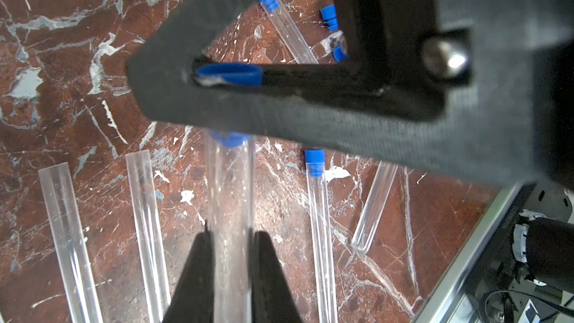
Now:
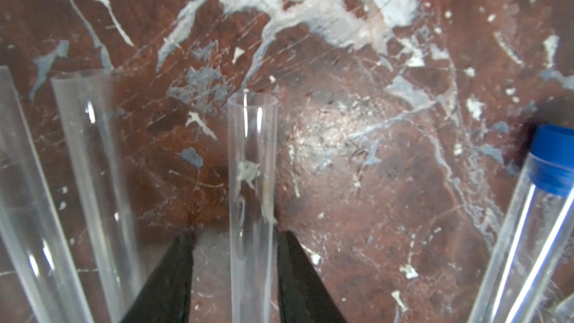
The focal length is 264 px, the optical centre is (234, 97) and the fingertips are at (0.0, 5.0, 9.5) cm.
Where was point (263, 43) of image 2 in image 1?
[186, 134]
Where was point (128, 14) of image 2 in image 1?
[125, 130]
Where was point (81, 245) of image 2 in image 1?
[97, 264]
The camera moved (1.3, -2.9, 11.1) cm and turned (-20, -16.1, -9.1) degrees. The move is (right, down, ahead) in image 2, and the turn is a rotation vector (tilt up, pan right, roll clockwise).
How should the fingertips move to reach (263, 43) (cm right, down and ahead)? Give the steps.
In image 1: (186, 134)
Lens distortion: small
Corrected for the turn = (186, 134) rotated by (20, 16.1, 9.1) degrees = (263, 38)
Disparity in y = 38 - 43 = -5 px, too small to triangulate
Estimated depth: about 8.3 cm
Right of the camera = (x - centre x) * depth / focal length = (263 - 234) * 8.3 / 264 = 0.9 cm
Down from the camera = (y - centre y) * depth / focal length = (43 - 97) * 8.3 / 264 = -1.7 cm
Offset = (right, down, depth) - fingertips = (0.9, -1.7, 8.3) - (0.0, 5.0, 9.5) = (0.9, -6.7, -1.2) cm
If I closed now, would that point be between the fingertips? no
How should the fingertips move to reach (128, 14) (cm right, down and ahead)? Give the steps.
In image 1: (125, 130)
Lens distortion: small
Corrected for the turn = (125, 130) rotated by (20, 16.1, 9.1) degrees = (207, 26)
Disparity in x = 207 - 128 = 79 px
Pixels from centre = 207 - 234 = -27 px
Depth = (focal length * move right - pixels from centre * move ahead) / disparity = (264 * 1.3 - (-27) * 11.1) / 79 = (343.2 - (-299.7)) / 79 = 642.9 / 79 = 8.1 cm
Right of the camera: about -3.3 cm
Down from the camera: about -2.4 cm
Offset = (right, down, depth) - fingertips = (-3.3, -2.4, 8.1) - (0.0, 5.0, 9.5) = (-3.3, -7.4, -1.4) cm
If I closed now, would that point be between the fingertips? no
